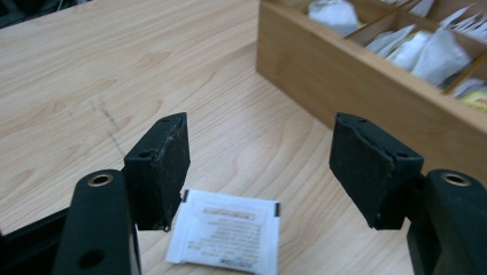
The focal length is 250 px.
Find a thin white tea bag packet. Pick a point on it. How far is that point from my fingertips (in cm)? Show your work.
Where the fingertips would meet: pixel (266, 151), depth ≈ 11.2 cm
Thin white tea bag packet: pixel (225, 235), depth ≈ 16.4 cm
Forward = object depth − fingertip depth = 16.4 − 11.2 = 5.2 cm
Right of the fingertips ≈ -2.2 cm
Down from the fingertips ≈ 5.8 cm
Straight-line distance = √(forward² + right² + down²) = √(5.2² + (-2.2)² + 5.8²) = 8.1 cm
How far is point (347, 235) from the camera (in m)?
0.163
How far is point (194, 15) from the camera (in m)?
0.327
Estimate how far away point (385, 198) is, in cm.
7.1
